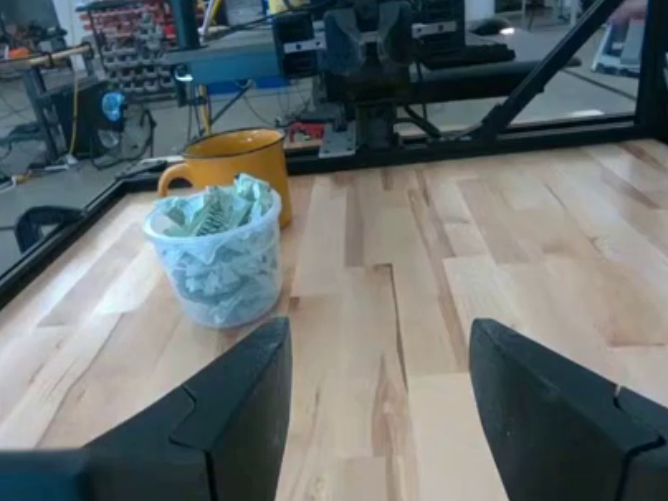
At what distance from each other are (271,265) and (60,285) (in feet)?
0.807

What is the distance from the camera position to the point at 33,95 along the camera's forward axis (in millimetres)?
3453

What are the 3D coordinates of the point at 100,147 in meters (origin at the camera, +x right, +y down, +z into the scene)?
(-1.566, -0.686, 3.566)

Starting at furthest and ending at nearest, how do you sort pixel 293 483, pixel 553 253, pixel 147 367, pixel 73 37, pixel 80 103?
pixel 73 37 > pixel 80 103 > pixel 553 253 > pixel 147 367 > pixel 293 483

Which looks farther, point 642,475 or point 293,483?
point 293,483

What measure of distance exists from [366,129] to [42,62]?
3578 millimetres

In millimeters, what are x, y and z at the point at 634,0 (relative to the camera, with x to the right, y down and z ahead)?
(429, -357, 756)

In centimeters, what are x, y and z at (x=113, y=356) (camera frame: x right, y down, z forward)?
(-17.8, 8.5, 43.0)

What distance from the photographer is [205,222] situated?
43.7 cm

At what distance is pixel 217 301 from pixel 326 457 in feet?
0.553

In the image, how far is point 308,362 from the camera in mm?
393

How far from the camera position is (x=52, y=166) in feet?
10.880

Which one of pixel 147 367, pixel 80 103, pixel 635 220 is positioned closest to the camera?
pixel 147 367

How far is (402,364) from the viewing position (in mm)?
380

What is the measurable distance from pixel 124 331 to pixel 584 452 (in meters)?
0.446

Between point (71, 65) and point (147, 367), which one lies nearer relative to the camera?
point (147, 367)

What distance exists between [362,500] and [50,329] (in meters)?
0.331

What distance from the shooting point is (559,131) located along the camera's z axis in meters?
0.728

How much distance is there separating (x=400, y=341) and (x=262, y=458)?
1.086 feet

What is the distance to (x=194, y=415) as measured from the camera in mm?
66

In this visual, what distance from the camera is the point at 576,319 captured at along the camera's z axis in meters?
0.404

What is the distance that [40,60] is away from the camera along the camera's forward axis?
352.5 cm

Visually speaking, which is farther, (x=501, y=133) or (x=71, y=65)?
(x=71, y=65)
